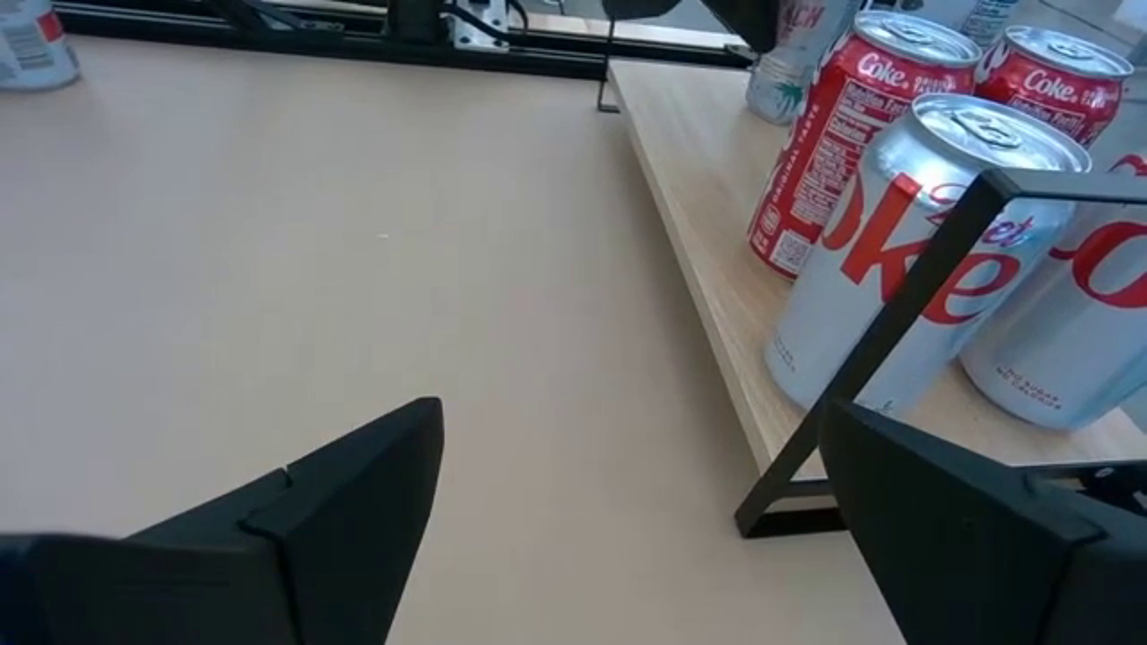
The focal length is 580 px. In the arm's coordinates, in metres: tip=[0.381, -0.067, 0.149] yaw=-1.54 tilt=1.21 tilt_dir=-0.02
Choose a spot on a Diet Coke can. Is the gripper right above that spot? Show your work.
Diet Coke can: pixel (1052, 359)
Where the gripper would land: below the picture
Offset right in the picture ≈ 0.194 m
Offset up in the picture ≈ 0.101 m
Picture right, in the arm's axes = (cos(yaw), sin(yaw)) = (cos(-1.54), sin(-1.54)) = (0.031, -1.000)
Picture up, in the arm's axes = (-sin(yaw), cos(yaw)) = (1.000, 0.031)
Move = offset right × picture right + offset up × picture up = 0.194 × (0.031, -1.000) + 0.101 × (1.000, 0.031) = (0.107, -0.191) m
New position = tip + move = (0.381, -0.067) + (0.107, -0.191) = (0.488, -0.258) m
Distance to move = √(0.107² + (-0.191)²) = 0.219 m
Lined up (within 0.02 m)? 0.219 ≥ 0.02, so no
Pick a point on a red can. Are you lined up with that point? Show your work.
Red can: pixel (1049, 74)
Where the gripper would land: below the picture
Offset right in the picture ≈ 0.190 m
Offset up in the picture ≈ 0.193 m
Picture right, in the arm's axes = (cos(yaw), sin(yaw)) = (cos(-1.54), sin(-1.54)) = (0.031, -1.000)
Picture up, in the arm's axes = (-sin(yaw), cos(yaw)) = (1.000, 0.031)
Move = offset right × picture right + offset up × picture up = 0.190 × (0.031, -1.000) + 0.193 × (1.000, 0.031) = (0.199, -0.184) m
New position = tip + move = (0.381, -0.067) + (0.199, -0.184) = (0.580, -0.251) m
Distance to move = √(0.199² + (-0.184)²) = 0.271 m
Lined up (within 0.02 m)? 0.271 ≥ 0.02, so no
